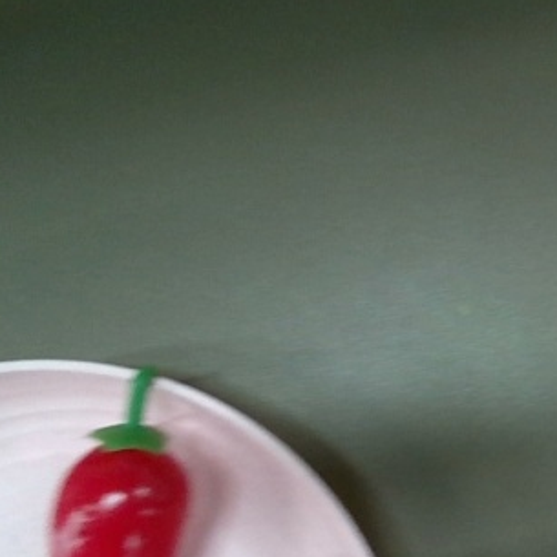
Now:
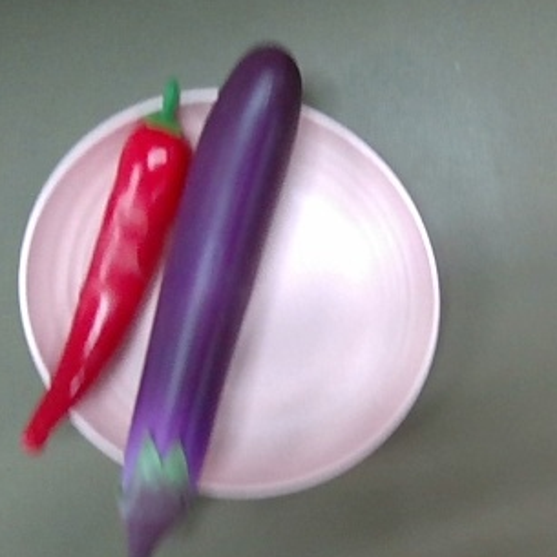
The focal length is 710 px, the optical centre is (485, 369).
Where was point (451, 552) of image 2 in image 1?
out of view
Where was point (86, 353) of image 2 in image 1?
out of view
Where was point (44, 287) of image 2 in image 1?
out of view
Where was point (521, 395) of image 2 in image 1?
out of view
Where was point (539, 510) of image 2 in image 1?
out of view
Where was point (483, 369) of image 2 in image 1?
out of view
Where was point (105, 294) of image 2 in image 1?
out of view
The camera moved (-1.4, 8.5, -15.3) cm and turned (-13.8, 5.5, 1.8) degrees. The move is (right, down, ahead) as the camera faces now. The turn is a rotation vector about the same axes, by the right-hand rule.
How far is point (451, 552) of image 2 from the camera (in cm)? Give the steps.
Same point in image 1: out of view, so can't triangulate
Estimated depth ≈ 41.6 cm
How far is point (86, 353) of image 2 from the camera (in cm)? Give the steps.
Same point in image 1: out of view, so can't triangulate
Estimated depth ≈ 32.7 cm
